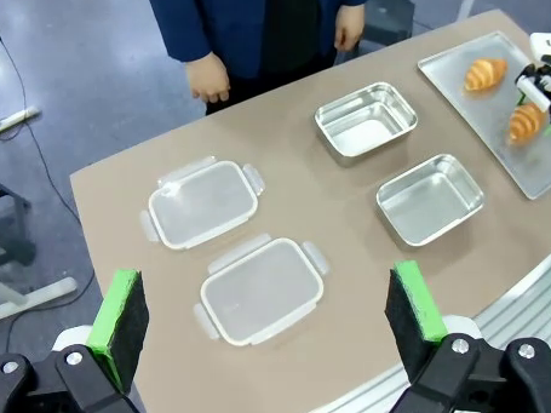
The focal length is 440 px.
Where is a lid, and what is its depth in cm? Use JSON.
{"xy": [269, 288], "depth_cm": 71.2}
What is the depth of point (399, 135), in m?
0.805
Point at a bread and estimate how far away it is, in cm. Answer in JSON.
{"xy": [487, 73], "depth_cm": 89.9}
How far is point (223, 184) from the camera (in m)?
0.815
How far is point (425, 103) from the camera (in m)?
0.912
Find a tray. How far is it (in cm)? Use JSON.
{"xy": [538, 166], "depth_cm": 81.5}
